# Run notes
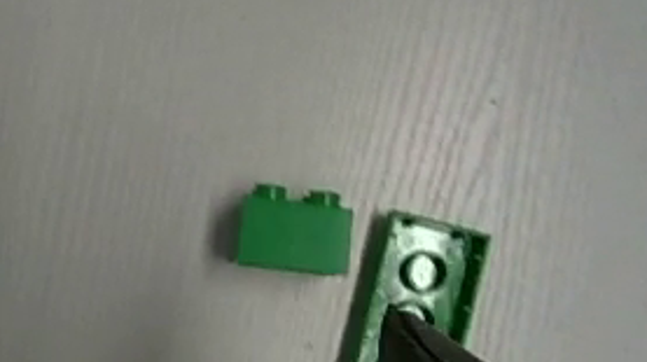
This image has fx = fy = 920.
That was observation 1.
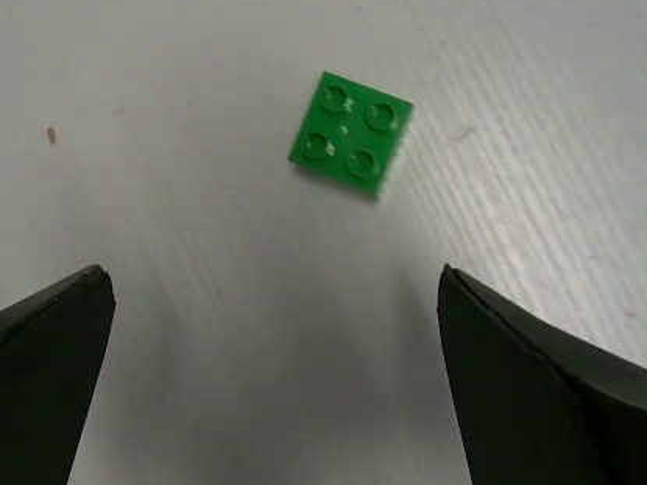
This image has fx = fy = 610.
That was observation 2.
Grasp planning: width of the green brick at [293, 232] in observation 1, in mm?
~22 millimetres
